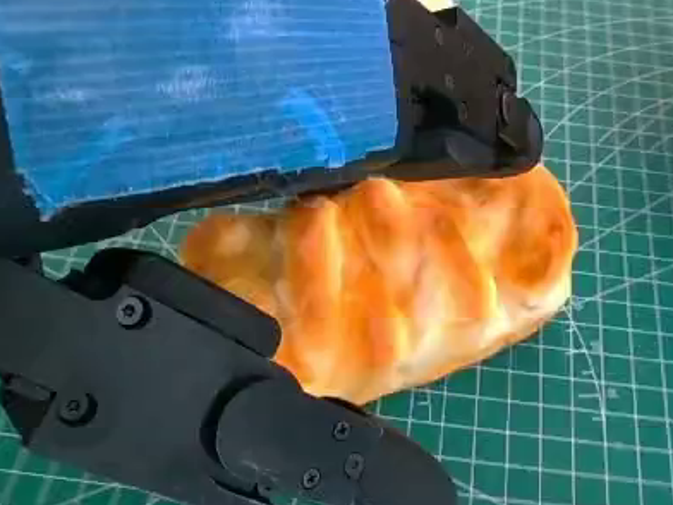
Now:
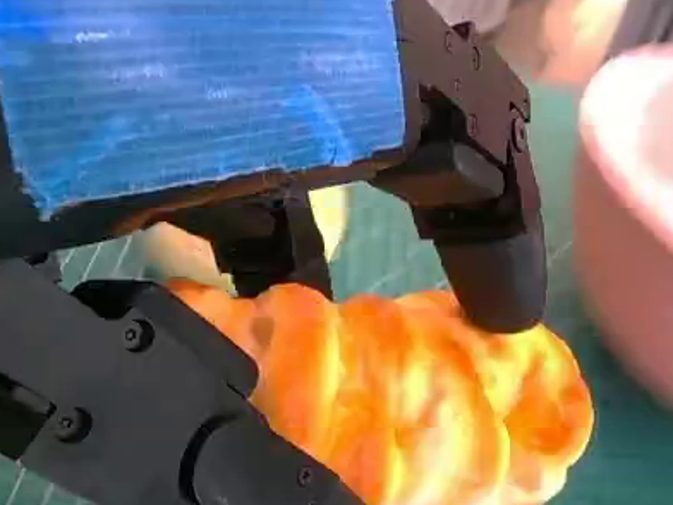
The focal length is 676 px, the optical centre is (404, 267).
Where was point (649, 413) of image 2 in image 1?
out of view
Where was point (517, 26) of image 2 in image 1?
out of view
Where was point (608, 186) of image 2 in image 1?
out of view
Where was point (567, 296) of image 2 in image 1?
out of view
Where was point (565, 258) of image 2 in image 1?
out of view
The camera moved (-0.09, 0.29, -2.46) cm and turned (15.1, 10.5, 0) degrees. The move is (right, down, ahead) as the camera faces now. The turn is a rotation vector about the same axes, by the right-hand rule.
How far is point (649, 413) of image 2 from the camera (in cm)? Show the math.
Same point in image 1: out of view, so can't triangulate
Depth ~ 27.7 cm
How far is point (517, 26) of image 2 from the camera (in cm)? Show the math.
Same point in image 1: out of view, so can't triangulate
Depth ~ 211.3 cm
